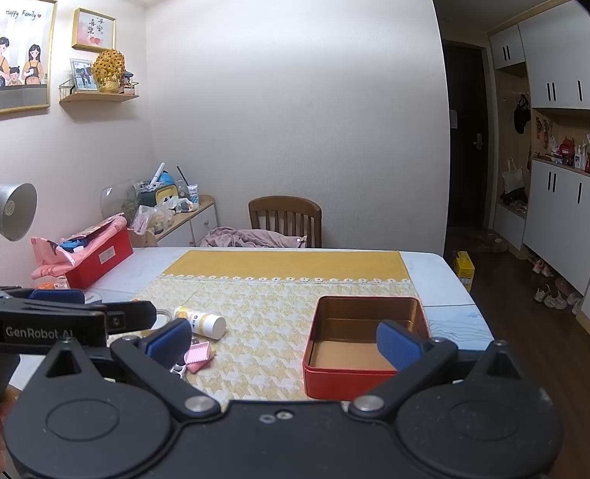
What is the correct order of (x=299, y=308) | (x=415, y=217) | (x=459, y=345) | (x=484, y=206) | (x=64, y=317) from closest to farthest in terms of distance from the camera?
(x=64, y=317) → (x=459, y=345) → (x=299, y=308) → (x=415, y=217) → (x=484, y=206)

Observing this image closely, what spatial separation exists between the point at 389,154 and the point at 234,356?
124.3cm

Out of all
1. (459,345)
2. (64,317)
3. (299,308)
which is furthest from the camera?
(299,308)

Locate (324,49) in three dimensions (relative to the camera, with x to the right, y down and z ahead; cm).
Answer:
(15.5, -96.2, 121.1)

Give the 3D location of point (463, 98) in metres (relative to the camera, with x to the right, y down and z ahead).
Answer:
(1.813, -1.540, 2.427)

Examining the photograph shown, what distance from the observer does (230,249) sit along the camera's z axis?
0.912 metres

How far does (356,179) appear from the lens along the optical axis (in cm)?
142.9

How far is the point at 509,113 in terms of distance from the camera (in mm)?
2229

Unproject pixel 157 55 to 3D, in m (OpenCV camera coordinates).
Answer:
(-0.798, -1.108, 1.299)

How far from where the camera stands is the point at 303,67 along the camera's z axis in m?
1.263

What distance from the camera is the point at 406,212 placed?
1.447m

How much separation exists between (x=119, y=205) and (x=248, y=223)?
71.8 cm

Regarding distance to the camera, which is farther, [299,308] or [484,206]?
[484,206]

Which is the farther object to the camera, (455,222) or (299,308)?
(455,222)

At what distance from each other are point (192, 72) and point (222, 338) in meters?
1.457

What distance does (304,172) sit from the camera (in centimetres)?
145.7

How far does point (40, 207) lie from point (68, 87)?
20.72 inches

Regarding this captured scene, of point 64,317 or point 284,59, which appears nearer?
point 64,317

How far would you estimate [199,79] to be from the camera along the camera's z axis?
1.341m

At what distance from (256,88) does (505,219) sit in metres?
2.684

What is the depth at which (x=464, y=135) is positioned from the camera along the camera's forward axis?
2.566 metres

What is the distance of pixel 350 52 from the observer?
1200mm

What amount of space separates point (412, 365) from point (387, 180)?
56.94 inches
